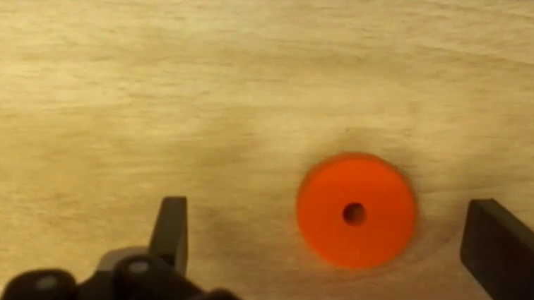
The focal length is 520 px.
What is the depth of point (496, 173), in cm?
16.7
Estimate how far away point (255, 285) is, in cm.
18.1
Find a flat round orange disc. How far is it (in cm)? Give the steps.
Pixel: (355, 238)
Edges: (295, 211), (417, 211)
Size in the image = 417 - 295 = 122 px
True size ~ 3.8 cm
Depth = focal length * true size / size in the image = 520 * 3.8 / 122 = 16.2 cm
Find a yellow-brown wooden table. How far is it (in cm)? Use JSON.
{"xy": [6, 111], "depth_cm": 18.0}
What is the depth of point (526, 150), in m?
0.166
